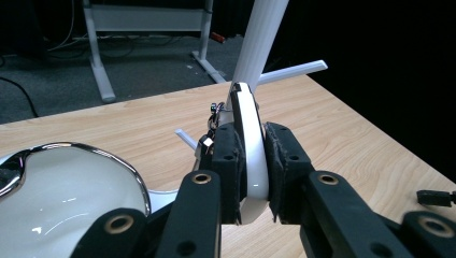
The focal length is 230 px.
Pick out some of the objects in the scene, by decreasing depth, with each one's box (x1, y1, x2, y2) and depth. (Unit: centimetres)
- white metal stand: [83, 0, 226, 103], 139.9 cm
- white metal stand: [231, 0, 327, 94], 14.5 cm
- black plastic part: [265, 123, 314, 225], 9.3 cm
- black plastic part: [71, 209, 147, 258], 6.8 cm
- black plastic part: [155, 170, 220, 258], 6.6 cm
- black plastic part: [399, 212, 456, 258], 6.6 cm
- black plastic part: [301, 171, 412, 257], 6.4 cm

